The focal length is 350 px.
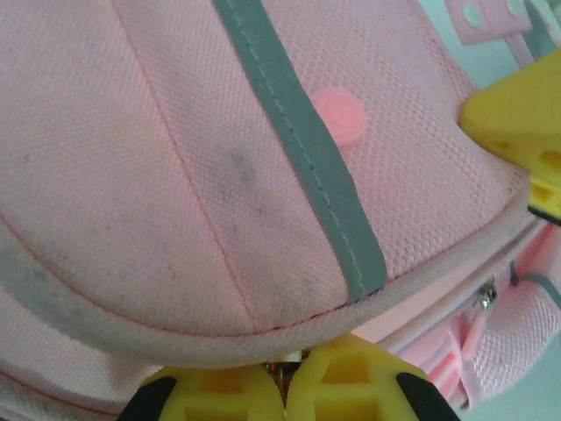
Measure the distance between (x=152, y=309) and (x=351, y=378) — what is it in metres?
0.043

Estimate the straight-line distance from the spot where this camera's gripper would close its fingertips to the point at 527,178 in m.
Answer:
0.080

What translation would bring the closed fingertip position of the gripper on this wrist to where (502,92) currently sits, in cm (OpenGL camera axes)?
(6.0, 6.7, -0.1)

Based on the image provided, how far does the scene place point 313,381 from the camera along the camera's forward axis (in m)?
0.063

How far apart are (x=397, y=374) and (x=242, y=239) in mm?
41

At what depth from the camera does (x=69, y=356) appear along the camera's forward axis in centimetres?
9.0

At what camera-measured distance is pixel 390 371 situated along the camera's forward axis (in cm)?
6.5

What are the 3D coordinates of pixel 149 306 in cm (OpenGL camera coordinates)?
(-2.7, -2.0, -6.9)

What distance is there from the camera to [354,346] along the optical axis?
0.243 ft

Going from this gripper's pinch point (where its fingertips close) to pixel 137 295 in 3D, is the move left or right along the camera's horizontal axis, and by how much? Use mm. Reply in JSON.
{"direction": "left", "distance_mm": 31}

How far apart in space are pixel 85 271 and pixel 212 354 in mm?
30

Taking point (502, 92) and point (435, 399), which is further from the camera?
point (502, 92)

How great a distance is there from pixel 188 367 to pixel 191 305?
0.47 inches

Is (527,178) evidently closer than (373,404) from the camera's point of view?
No

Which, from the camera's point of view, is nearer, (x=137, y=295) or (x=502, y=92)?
(x=137, y=295)

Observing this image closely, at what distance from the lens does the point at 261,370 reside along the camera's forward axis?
0.066 meters

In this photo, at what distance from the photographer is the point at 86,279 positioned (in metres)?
0.067

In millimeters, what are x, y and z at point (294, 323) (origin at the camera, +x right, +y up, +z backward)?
(3, -25, -75)

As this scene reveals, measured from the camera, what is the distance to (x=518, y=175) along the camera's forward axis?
93mm

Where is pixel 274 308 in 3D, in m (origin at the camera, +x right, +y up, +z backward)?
(-0.001, -0.021, -0.074)

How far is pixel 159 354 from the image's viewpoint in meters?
0.068

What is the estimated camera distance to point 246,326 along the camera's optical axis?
0.073 m

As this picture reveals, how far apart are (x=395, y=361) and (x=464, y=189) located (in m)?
0.044
